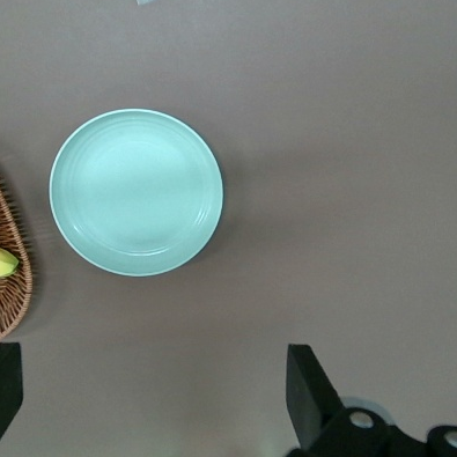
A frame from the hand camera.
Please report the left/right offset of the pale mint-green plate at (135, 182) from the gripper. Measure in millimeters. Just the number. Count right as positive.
-47
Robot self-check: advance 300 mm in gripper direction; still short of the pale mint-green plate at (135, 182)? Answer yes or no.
Yes.
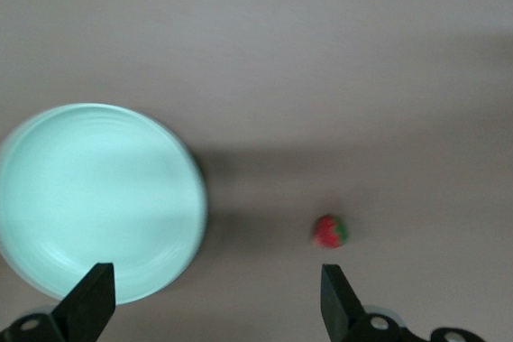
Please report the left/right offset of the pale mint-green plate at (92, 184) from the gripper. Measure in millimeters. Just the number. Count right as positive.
-137
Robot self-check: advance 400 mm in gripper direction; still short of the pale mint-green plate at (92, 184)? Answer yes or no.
No.
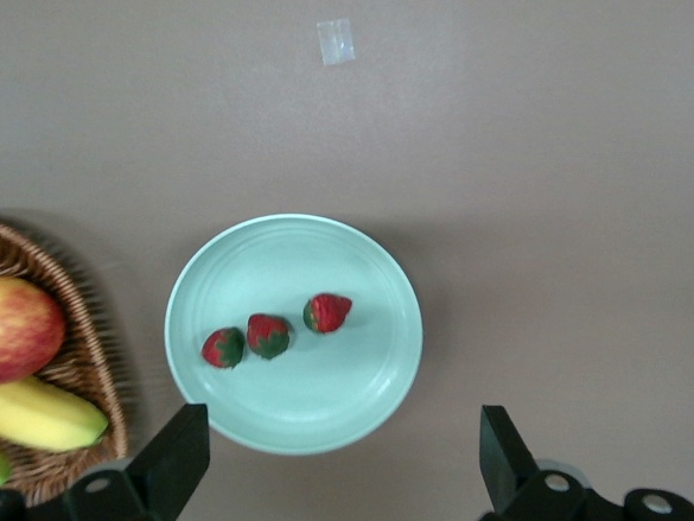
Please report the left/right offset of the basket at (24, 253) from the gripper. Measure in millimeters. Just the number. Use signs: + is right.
-238
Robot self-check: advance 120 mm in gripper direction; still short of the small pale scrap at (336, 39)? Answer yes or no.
Yes.
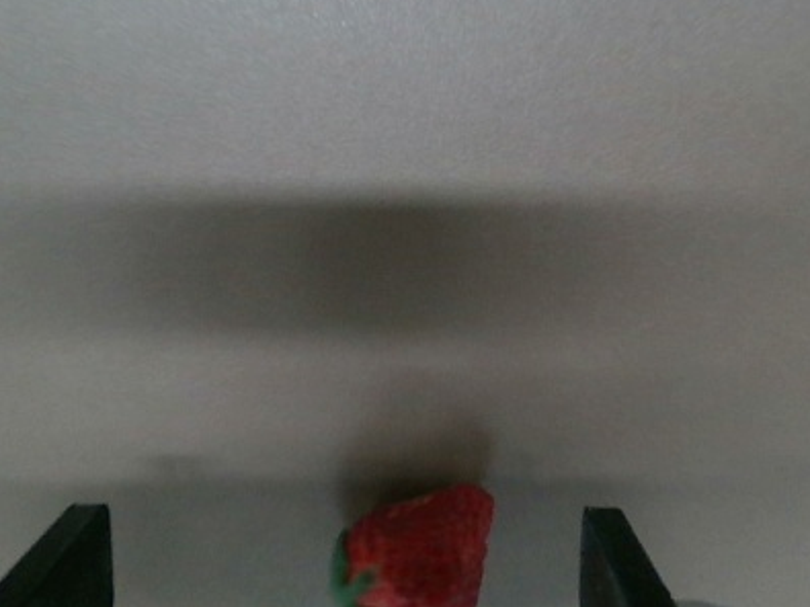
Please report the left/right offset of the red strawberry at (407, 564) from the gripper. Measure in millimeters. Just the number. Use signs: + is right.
12
